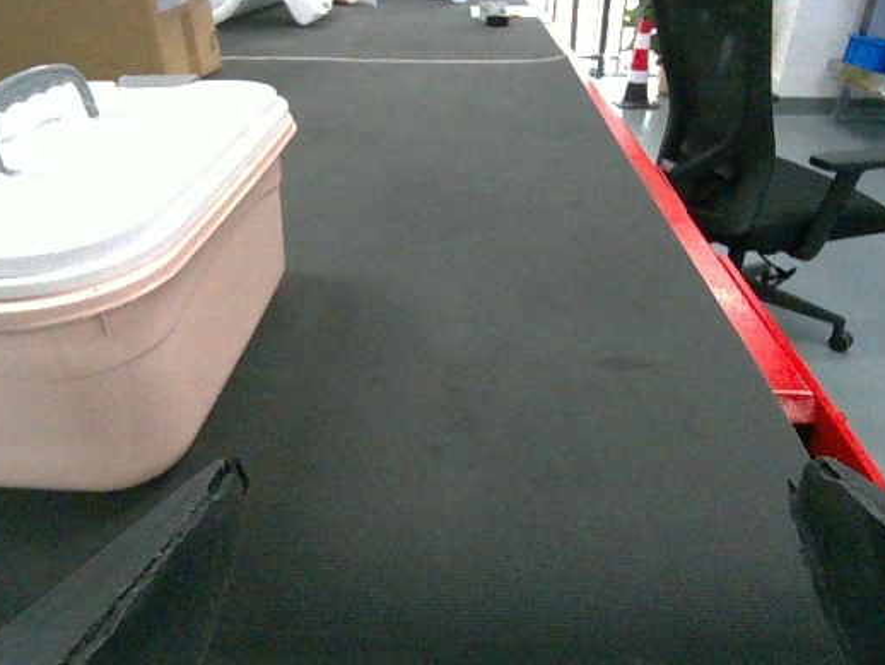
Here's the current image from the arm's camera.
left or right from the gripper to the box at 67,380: Left
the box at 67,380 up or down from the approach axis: Down
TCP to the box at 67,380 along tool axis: 18.4 centimeters
